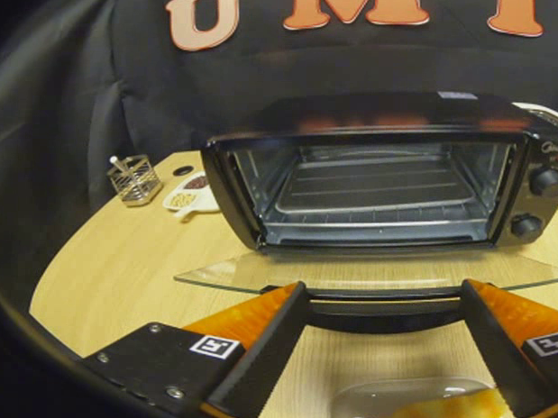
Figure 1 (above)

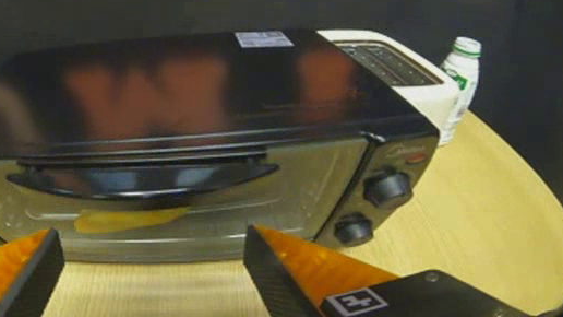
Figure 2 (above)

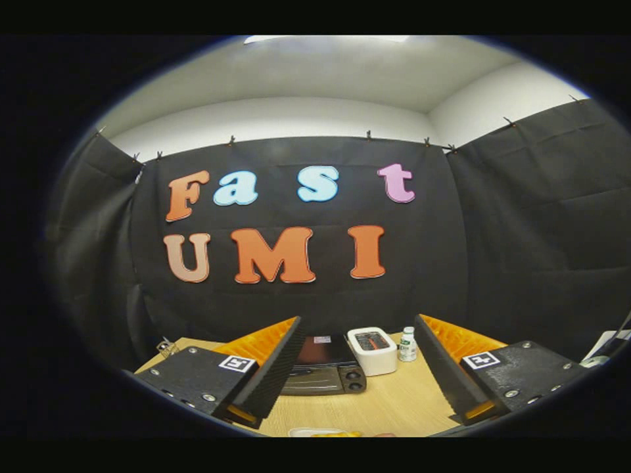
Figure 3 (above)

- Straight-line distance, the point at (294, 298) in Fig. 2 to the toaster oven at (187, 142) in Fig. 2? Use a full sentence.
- A string stretched from the point at (294, 298) in Fig. 2 to the toaster oven at (187, 142) in Fig. 2 would measure 5.0 in.
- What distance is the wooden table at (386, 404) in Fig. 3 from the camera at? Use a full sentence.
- The wooden table at (386, 404) in Fig. 3 lies at roughly 12.7 in from the camera.
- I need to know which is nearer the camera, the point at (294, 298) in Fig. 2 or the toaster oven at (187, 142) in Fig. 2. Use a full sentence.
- Between the point at (294, 298) in Fig. 2 and the toaster oven at (187, 142) in Fig. 2, the one that comes first in depth is the point at (294, 298) in Fig. 2.
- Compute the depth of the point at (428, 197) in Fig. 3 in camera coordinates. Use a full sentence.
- The picture puts the point at (428, 197) in Fig. 3 at a depth of 39.3 in.
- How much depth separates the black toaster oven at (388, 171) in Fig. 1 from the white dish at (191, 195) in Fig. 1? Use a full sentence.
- Taking the black toaster oven at (388, 171) in Fig. 1 as the reference, the white dish at (191, 195) in Fig. 1 is farther away by 7.1 in.
